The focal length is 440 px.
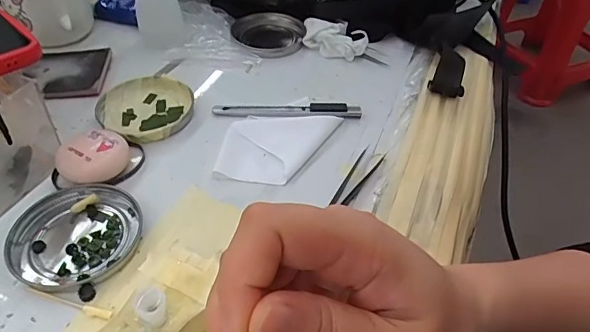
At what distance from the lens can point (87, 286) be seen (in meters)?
0.26

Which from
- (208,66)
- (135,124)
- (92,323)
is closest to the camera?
(92,323)

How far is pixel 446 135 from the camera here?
360 millimetres

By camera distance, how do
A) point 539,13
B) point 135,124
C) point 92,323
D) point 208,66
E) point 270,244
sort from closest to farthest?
point 270,244 → point 92,323 → point 135,124 → point 208,66 → point 539,13

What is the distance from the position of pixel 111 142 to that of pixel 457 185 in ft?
0.84

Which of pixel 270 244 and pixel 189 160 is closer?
pixel 270 244

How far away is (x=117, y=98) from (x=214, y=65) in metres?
0.10

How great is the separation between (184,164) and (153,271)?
118mm

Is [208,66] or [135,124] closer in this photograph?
[135,124]

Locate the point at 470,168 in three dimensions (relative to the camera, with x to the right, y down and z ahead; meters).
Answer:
(0.136, 0.002, 0.342)

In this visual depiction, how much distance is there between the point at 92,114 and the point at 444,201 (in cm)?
29.0

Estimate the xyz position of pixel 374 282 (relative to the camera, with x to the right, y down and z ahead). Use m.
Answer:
(0.028, 0.041, 0.155)

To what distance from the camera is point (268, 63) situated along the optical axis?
0.44m

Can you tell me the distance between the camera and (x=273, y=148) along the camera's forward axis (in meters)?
0.35

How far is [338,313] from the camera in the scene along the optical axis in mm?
148

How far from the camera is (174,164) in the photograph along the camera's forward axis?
0.34m

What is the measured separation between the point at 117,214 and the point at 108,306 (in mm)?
68

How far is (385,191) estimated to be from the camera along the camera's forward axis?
32.2cm

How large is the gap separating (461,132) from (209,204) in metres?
0.21

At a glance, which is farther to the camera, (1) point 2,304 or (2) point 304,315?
(1) point 2,304

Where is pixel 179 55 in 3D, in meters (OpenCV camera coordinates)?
(-0.115, -0.111, 0.441)

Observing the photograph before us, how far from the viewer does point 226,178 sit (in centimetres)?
32.5

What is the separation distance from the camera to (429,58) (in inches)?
17.75
